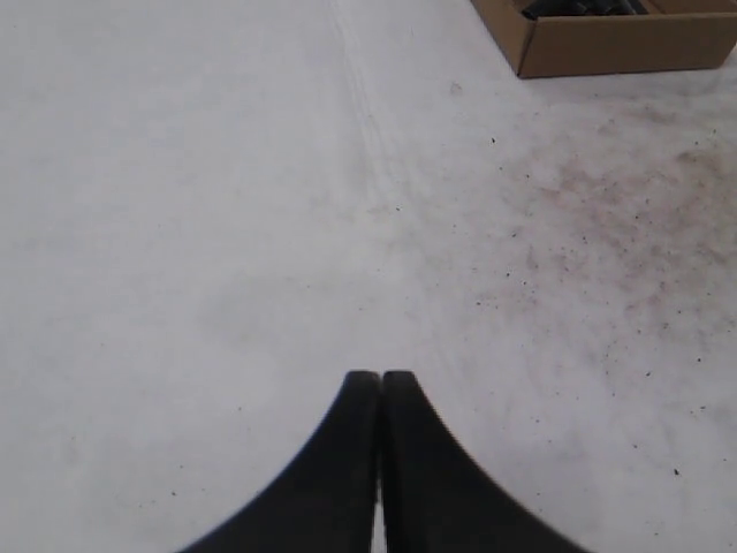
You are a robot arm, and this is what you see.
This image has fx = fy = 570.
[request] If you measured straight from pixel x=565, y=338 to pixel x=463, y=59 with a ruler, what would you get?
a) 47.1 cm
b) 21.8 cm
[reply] b)
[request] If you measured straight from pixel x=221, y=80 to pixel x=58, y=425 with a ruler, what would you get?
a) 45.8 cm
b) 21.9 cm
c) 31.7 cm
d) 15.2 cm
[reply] b)
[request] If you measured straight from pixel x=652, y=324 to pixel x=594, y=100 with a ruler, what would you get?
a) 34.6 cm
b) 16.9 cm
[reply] b)
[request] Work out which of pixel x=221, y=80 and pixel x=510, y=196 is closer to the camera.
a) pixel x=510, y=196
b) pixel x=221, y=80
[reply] a)
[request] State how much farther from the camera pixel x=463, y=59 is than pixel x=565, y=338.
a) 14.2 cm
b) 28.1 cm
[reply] a)
